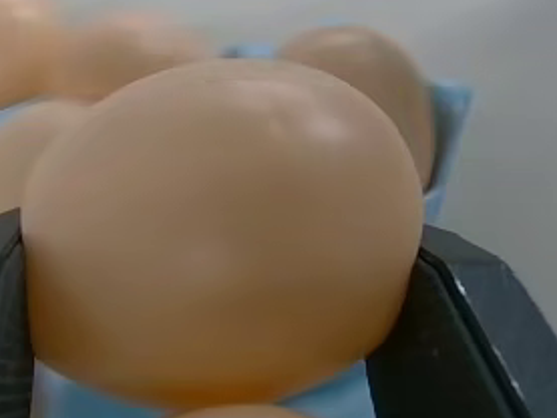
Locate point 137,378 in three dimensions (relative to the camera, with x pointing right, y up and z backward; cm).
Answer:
(-1.5, -1.8, -8.1)

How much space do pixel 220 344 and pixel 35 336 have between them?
0.070 ft

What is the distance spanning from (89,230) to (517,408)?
0.043 m

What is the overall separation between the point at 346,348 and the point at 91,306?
0.088 ft

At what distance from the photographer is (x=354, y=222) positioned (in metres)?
0.083

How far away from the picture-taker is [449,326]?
0.077 meters

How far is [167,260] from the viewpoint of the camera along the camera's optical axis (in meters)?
0.079

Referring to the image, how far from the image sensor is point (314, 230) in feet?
0.266

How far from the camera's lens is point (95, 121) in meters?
0.088

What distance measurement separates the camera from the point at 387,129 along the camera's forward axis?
0.092 meters

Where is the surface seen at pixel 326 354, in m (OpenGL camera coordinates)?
(0.005, -0.015, -0.084)

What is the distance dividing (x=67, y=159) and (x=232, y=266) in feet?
0.076

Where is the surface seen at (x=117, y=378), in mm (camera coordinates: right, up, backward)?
(-17, -18, -82)

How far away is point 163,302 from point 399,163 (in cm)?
3.0

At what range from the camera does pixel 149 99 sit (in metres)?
0.088

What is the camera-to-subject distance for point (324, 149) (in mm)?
84

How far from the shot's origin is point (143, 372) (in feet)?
0.265
